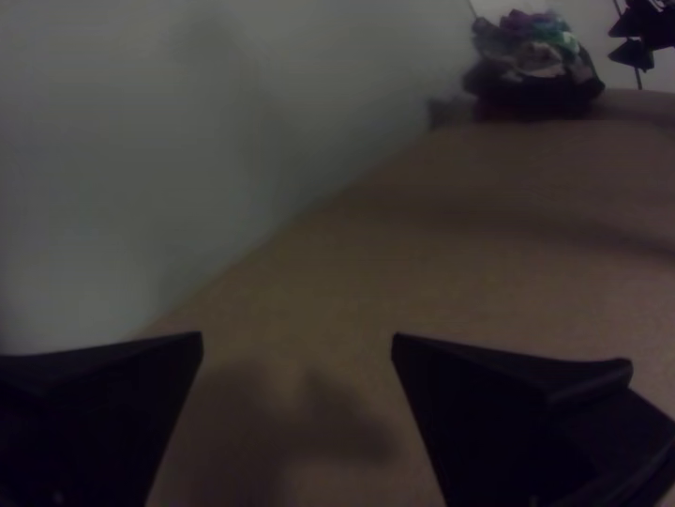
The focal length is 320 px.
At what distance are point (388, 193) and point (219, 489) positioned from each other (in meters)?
0.40

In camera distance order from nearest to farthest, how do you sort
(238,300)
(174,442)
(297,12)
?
1. (174,442)
2. (238,300)
3. (297,12)

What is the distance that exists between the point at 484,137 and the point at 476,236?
0.938 feet

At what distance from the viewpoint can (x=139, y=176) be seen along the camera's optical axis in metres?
0.54

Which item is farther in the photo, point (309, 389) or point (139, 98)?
point (139, 98)

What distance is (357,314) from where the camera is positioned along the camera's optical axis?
26.8cm

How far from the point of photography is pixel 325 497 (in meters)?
0.14

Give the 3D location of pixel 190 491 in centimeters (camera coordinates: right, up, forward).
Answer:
(-9.7, -16.9, 16.4)

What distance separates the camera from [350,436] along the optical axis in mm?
175

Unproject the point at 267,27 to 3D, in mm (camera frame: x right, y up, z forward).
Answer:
(-138, 507, 584)

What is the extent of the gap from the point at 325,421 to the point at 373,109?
2.503 feet

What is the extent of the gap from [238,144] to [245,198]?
11.9cm

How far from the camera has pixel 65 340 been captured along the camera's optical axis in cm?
51.2

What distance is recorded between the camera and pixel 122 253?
1.820ft

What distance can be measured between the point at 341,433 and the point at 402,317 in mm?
100

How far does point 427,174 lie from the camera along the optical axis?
0.45 m

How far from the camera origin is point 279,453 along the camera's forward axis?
7.05 inches

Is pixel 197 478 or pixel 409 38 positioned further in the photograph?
pixel 409 38

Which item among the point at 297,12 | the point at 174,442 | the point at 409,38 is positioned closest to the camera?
the point at 174,442

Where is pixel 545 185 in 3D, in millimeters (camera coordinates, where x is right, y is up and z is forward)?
(233, 75, 300)

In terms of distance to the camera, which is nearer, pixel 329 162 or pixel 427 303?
pixel 427 303

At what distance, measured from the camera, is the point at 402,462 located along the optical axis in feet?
0.48

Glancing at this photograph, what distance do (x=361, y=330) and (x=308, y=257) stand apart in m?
0.16
